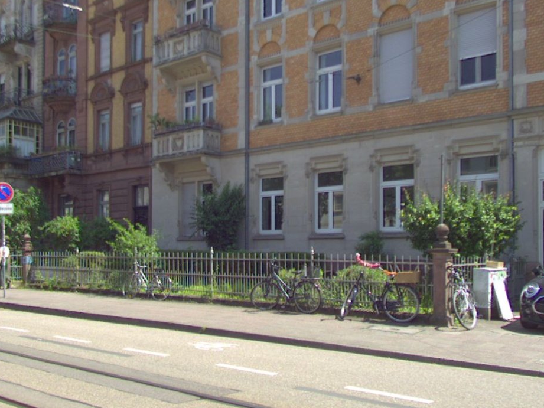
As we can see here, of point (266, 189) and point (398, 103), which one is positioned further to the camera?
point (266, 189)

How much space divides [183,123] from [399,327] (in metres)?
14.5

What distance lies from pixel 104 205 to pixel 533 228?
19.5m

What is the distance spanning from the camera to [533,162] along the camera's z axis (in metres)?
16.1

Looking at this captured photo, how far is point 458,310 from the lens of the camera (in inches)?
449

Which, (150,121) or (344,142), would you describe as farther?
(150,121)

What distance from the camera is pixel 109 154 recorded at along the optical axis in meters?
27.4

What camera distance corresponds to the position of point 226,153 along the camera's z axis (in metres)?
22.6

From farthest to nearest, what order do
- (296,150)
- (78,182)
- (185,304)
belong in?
(78,182) > (296,150) > (185,304)

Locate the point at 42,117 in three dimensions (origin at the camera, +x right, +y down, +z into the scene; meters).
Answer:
(-12.38, -4.52, 31.09)

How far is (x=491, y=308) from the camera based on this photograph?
12.1 metres

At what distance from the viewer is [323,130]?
2022 cm

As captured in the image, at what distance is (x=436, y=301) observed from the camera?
11302mm

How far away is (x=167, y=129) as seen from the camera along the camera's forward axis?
23326mm

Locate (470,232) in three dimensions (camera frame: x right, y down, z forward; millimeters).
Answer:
(4416, 627, 13523)

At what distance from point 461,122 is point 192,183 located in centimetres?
1089

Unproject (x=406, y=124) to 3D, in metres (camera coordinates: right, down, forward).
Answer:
(4.03, -2.31, 18.34)

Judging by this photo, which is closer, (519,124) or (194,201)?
(519,124)

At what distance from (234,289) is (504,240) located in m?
6.34

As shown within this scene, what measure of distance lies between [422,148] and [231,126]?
25.2ft

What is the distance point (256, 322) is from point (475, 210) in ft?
18.7

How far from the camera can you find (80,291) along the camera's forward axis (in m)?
18.2

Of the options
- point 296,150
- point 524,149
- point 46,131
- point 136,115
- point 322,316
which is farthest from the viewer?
point 46,131
